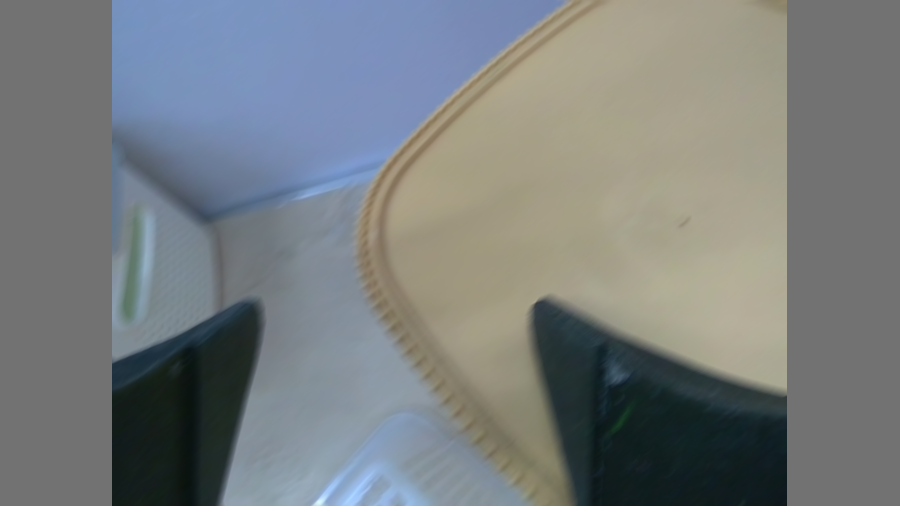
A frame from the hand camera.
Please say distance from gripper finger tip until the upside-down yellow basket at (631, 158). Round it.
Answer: The distance separating the upside-down yellow basket at (631, 158) from the fingertips is 11 cm.
